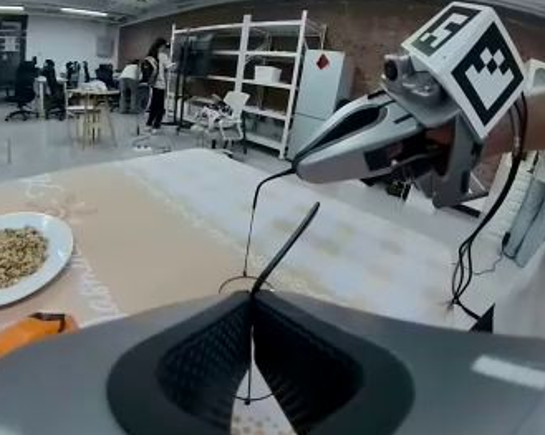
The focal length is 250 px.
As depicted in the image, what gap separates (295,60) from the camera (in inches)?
111.17

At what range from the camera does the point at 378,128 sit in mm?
180

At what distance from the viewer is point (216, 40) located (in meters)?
3.572

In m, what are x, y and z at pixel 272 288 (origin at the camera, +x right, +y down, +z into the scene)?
(0.000, 0.073, 0.257)

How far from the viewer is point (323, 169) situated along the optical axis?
7.87 inches

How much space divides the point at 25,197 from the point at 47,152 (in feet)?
9.934

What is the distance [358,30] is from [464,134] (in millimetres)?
3724

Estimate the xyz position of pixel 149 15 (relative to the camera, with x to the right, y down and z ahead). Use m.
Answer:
(-2.694, -4.435, 3.952)

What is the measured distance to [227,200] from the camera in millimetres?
401

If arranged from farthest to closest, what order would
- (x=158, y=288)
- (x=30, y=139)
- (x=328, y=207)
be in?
(x=30, y=139)
(x=328, y=207)
(x=158, y=288)

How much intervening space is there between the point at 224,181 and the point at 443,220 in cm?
266.2

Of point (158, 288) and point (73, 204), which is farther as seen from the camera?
point (73, 204)

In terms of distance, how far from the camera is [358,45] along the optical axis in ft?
9.188

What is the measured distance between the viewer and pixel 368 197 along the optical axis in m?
2.615

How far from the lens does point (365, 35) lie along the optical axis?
8.895 ft

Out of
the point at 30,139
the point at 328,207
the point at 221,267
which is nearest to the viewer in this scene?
the point at 221,267

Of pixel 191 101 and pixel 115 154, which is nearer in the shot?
pixel 115 154

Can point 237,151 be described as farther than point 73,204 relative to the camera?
Yes

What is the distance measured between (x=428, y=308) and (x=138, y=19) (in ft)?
21.908

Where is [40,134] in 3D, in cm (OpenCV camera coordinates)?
(-335.6, -106.2, 256.7)

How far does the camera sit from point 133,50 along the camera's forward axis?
4.351 metres

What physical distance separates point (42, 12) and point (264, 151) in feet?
18.811

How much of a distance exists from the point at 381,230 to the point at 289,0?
14.155 ft
